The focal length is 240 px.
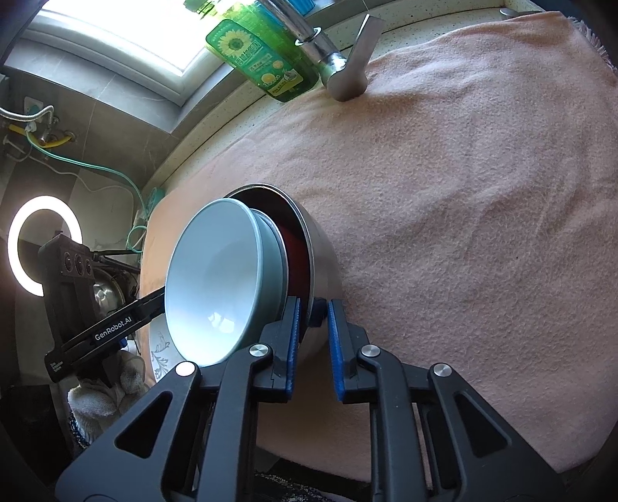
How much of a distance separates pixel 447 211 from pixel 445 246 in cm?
2.4

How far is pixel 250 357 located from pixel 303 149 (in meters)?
0.217

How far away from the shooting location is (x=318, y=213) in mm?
208

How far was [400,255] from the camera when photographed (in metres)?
0.160

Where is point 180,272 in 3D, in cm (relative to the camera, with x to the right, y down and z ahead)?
(-10.3, 2.2, 16.9)

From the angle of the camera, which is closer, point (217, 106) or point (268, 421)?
point (268, 421)

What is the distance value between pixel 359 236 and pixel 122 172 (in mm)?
808

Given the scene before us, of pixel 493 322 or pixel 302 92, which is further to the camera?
pixel 302 92

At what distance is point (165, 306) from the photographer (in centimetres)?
15.3

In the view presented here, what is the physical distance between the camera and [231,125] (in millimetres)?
446

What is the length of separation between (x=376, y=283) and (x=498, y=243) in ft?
0.302

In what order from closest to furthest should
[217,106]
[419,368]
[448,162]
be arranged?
[419,368] < [448,162] < [217,106]

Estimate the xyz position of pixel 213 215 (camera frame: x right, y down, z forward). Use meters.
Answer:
(-0.070, -0.021, 0.161)

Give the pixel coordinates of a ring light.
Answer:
(42, 243)

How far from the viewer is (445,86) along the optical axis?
153 mm

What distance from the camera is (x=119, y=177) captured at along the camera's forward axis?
0.605m

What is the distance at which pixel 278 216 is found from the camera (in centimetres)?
15.3

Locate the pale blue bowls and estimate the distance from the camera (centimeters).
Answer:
[216, 281], 17.0 centimeters

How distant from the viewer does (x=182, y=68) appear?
0.420 m
